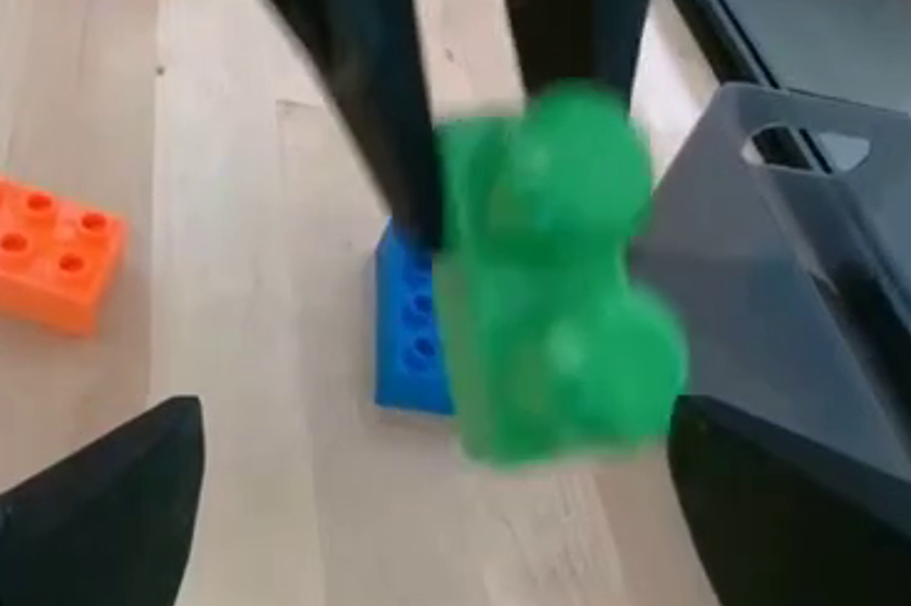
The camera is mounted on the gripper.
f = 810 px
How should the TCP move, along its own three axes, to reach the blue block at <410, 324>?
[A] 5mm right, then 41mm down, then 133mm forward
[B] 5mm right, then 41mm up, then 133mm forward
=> [A] 5mm right, then 41mm down, then 133mm forward
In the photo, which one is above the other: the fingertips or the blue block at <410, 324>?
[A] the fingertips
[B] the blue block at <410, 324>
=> [B] the blue block at <410, 324>
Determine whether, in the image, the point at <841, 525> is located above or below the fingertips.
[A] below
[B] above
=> [A] below
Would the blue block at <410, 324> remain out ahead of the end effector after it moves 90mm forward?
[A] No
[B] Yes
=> [B] Yes
